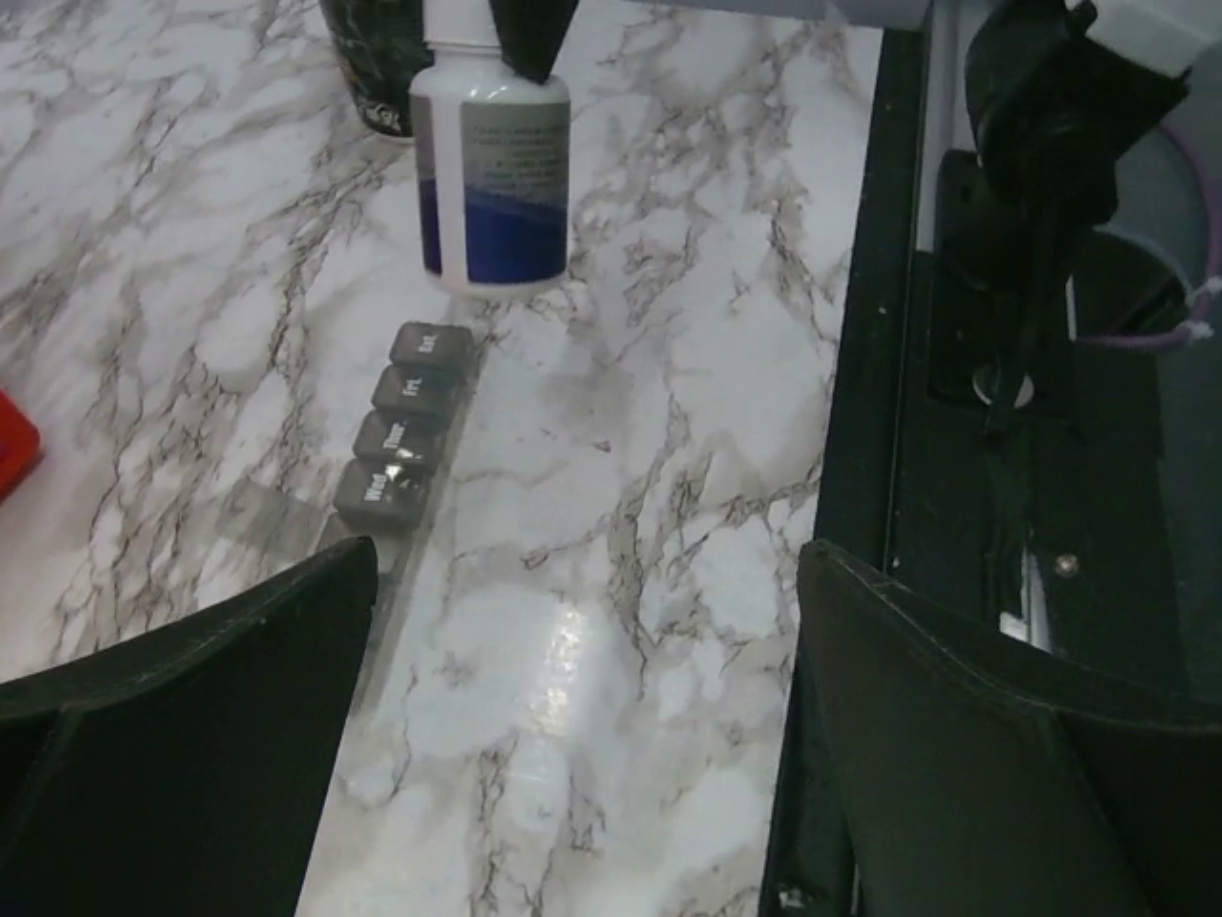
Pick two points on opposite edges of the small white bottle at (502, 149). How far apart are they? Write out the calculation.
Actual size: about 4.9 cm
Endpoints: (417, 149), (568, 149)
Size in pixels = 568 - 417 = 151 px
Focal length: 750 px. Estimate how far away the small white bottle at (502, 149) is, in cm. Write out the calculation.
Distance = focal length * actual size / size in pixels = 750 * 4.9 / 151 = 24.3 cm
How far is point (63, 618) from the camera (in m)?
0.340
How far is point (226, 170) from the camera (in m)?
0.502
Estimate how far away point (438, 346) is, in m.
0.386
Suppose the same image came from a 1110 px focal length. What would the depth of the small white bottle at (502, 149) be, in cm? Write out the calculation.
Distance = focal length * actual size / size in pixels = 1110 * 4.9 / 151 = 36.0 cm
